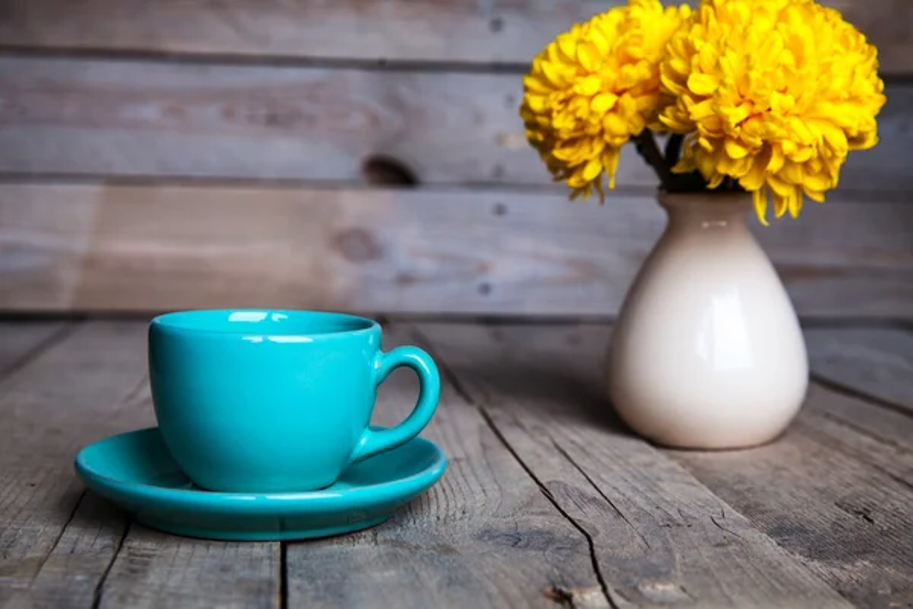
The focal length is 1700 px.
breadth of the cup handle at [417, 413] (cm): 2.7
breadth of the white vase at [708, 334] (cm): 9.2
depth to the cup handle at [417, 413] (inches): 27.6
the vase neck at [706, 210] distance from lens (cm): 84.9
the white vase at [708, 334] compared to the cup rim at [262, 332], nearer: cup rim
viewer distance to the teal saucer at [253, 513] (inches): 25.2
